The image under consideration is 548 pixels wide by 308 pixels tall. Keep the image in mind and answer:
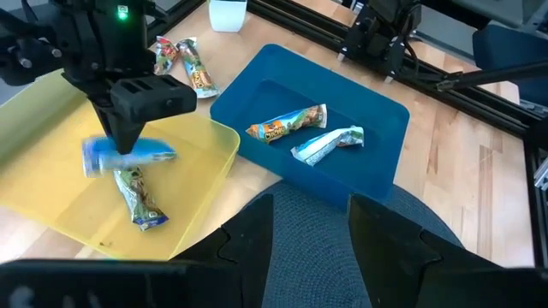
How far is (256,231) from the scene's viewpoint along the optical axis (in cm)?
7.4

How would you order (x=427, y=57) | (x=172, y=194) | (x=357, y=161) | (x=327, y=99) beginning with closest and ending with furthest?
(x=172, y=194), (x=357, y=161), (x=327, y=99), (x=427, y=57)

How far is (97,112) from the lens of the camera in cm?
26.5

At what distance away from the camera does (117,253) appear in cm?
31.3

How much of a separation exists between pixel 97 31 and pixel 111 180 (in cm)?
20.0

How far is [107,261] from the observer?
36mm

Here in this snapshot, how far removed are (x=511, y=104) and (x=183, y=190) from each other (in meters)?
0.672

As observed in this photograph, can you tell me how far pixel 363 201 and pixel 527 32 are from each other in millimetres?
2031

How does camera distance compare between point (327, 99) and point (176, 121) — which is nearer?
point (176, 121)

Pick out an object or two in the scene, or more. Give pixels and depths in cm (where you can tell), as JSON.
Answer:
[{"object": "blurred blue-white bar", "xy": [129, 156]}, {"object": "green-brown bar", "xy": [139, 198], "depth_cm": 32.3}]

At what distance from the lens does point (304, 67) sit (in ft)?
1.494

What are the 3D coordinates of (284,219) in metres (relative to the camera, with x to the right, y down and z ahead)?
(0.011, 0.084, 0.373)

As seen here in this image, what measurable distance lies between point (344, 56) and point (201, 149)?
0.358 meters

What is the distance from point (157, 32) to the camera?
1.620 feet

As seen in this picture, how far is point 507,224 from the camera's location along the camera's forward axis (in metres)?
0.443

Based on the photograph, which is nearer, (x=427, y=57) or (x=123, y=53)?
(x=123, y=53)

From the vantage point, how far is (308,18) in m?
0.604

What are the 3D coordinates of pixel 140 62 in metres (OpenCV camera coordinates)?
(-0.122, -0.085, 0.248)
